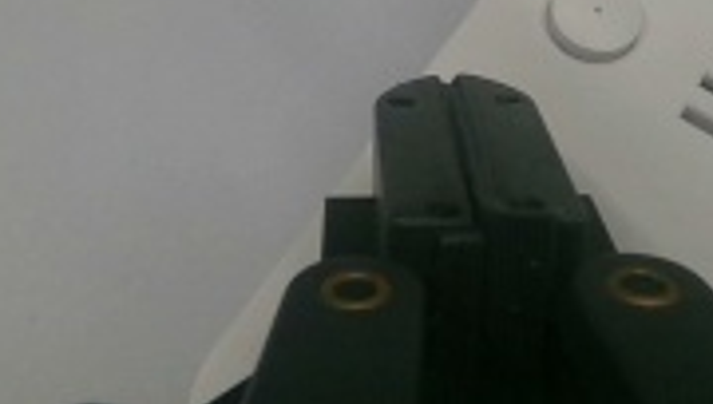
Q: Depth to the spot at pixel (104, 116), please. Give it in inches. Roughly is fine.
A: ~6 inches.
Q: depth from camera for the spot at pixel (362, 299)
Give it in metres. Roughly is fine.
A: ~0.07 metres.
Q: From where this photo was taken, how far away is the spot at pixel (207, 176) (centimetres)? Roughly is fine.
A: ~16 centimetres.
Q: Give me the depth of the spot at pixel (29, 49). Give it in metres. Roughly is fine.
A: ~0.16 metres.
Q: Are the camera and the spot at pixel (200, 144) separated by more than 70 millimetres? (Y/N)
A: Y.
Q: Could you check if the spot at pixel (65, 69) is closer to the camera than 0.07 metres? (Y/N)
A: N.
